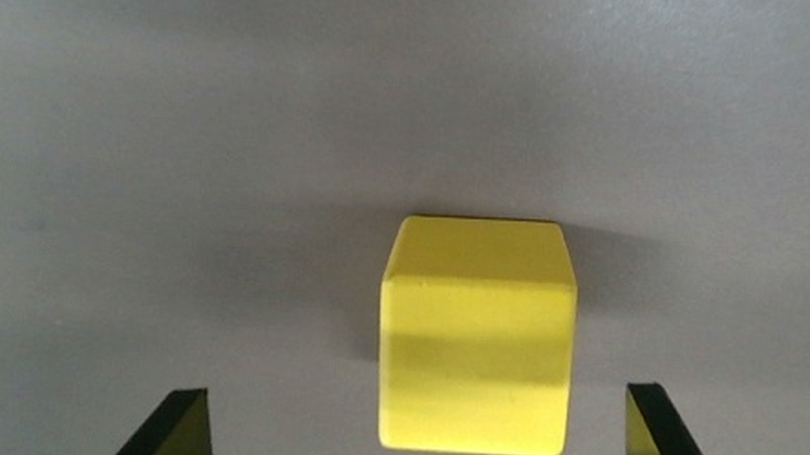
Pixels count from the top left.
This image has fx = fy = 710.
Give your best guess for how wide the yellow block is. (in inches)
1.9
How far away from the viewer does the yellow block sit, in inches?
7.0
